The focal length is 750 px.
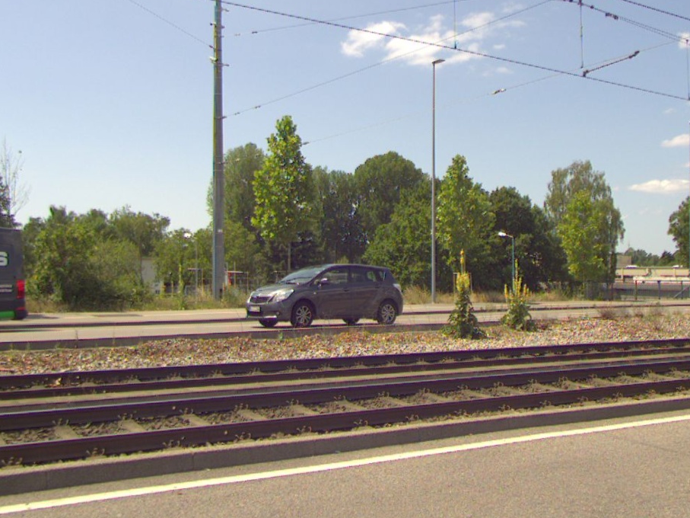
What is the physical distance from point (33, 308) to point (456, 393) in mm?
12942

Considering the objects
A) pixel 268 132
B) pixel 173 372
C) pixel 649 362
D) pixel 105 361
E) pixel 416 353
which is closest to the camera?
pixel 173 372

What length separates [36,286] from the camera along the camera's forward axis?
18682 millimetres

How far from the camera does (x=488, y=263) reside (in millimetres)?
77293

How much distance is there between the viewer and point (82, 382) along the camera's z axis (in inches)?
365

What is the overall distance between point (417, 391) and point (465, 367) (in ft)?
6.14

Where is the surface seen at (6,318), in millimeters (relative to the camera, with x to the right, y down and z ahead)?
(-8334, 1420, 18273)

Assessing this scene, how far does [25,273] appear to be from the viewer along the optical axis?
1851cm

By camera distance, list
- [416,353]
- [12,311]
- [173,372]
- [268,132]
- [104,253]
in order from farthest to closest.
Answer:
[268,132] > [104,253] > [12,311] > [416,353] > [173,372]

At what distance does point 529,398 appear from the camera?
9.05 metres

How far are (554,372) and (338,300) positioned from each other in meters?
8.61

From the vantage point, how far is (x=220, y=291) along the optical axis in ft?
99.4

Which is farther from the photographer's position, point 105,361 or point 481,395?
point 105,361

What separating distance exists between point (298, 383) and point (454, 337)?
7.21 meters

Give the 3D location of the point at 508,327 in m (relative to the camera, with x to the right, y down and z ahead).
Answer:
(3.97, 1.60, 18.31)

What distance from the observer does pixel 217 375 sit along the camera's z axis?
10.2 meters

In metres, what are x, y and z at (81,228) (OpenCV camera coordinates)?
(-9.61, -1.04, 27.03)

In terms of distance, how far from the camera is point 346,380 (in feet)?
31.1

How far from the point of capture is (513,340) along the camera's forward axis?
15.2 meters

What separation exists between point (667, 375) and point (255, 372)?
5754mm

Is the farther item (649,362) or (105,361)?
(649,362)

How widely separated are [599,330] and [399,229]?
59001 millimetres

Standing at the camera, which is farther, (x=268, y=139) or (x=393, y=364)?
(x=268, y=139)
